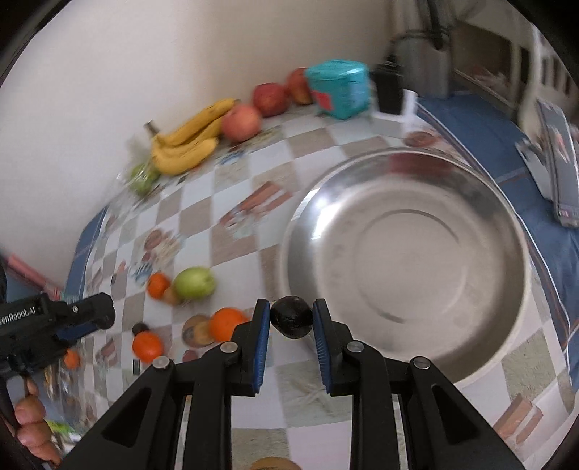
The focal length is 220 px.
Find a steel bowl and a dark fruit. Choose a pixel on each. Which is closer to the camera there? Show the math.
Steel bowl: at (413, 250), depth ≈ 18.5 cm
Dark fruit: at (290, 313), depth ≈ 11.8 cm
Comparison: 11.8 < 18.5
Closer to the camera: dark fruit
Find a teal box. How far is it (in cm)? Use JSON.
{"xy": [338, 84], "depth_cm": 25.0}
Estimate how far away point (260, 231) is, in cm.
25.6
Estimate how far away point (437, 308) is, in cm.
15.4
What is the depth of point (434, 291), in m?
0.161
